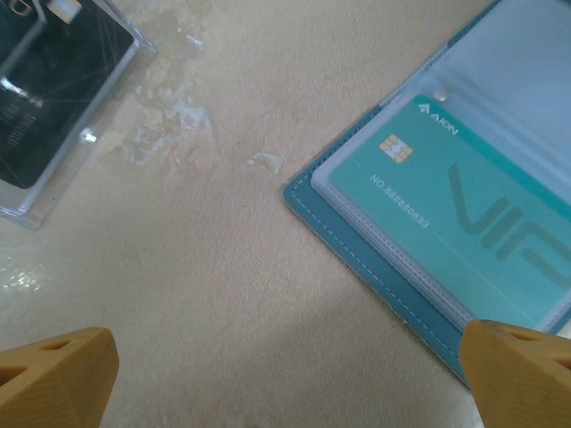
In the image, which direction should the teal card at (480, 225) be nudged to increase its distance from the black card at (48, 89), left or right?

right

Suppose the black card at (48, 89) was accidentally set down in the teal card at (480, 225)'s spot. To return it, should it go right or left in this view?

left

